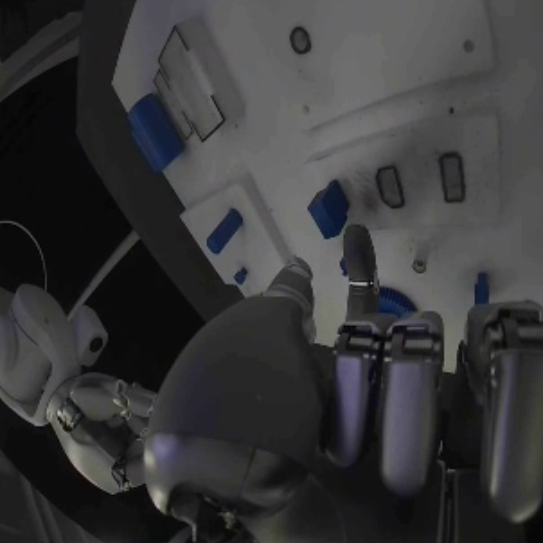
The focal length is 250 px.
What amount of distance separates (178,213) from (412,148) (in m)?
0.350

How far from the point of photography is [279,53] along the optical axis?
0.404ft

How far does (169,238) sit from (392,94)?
0.460 m

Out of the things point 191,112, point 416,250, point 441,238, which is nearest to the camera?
point 441,238

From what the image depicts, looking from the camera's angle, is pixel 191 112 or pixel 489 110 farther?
pixel 191 112

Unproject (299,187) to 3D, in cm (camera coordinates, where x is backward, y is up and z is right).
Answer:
(-19.2, 5.4, 2.1)

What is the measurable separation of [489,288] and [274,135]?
184mm

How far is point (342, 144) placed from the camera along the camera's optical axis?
143mm

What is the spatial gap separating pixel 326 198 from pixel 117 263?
1488 mm

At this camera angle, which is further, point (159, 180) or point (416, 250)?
point (159, 180)

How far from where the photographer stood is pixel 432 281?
0.534 ft

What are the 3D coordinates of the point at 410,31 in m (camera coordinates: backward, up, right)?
(-0.078, 0.087, 0.057)

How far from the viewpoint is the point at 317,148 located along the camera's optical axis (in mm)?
158

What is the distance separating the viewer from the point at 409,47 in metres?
0.082

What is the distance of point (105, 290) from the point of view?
4.196ft

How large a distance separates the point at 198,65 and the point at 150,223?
41.3 cm

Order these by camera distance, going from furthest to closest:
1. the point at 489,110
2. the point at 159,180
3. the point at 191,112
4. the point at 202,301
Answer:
the point at 202,301, the point at 159,180, the point at 191,112, the point at 489,110

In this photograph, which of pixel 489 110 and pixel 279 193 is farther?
pixel 279 193

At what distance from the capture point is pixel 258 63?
5.64 inches

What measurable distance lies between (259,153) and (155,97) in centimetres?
12.6

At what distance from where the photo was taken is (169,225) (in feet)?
1.436

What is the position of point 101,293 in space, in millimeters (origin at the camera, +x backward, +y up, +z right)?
(-1264, -88, -994)

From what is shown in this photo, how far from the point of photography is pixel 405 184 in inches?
4.92
